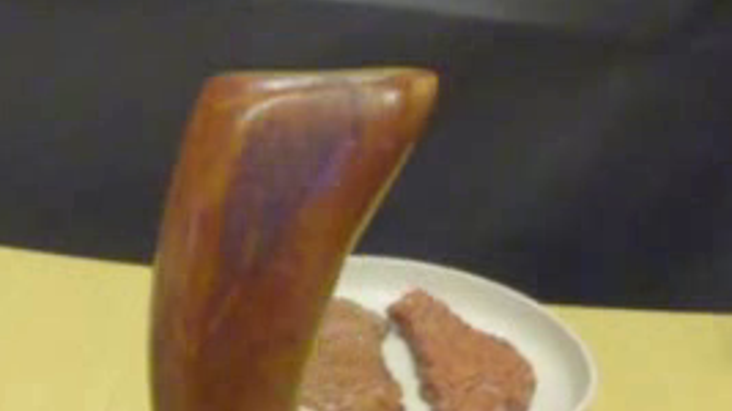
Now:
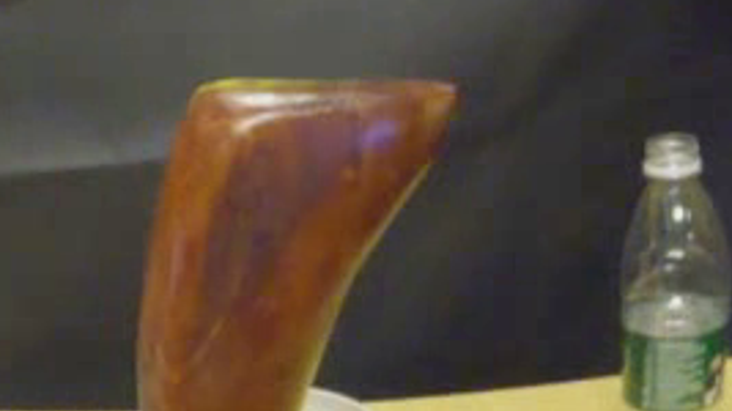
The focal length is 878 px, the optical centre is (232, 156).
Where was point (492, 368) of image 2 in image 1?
[561, 297]
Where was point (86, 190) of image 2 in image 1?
[197, 12]
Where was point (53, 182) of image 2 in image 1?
[168, 2]
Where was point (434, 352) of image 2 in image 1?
[513, 269]
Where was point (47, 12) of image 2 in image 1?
out of view
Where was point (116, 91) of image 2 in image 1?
out of view
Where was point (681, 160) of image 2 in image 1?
out of view
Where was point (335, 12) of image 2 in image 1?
out of view
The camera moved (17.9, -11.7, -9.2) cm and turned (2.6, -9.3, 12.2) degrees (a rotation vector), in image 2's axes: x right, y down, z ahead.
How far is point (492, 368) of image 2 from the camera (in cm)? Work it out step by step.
Match in image 1: (561, 297)
Lens distortion: too large to triangulate
Depth ≈ 71.5 cm
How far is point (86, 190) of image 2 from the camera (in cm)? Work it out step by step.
Match in image 1: (197, 12)
Lens distortion: too large to triangulate
Depth ≈ 70.9 cm
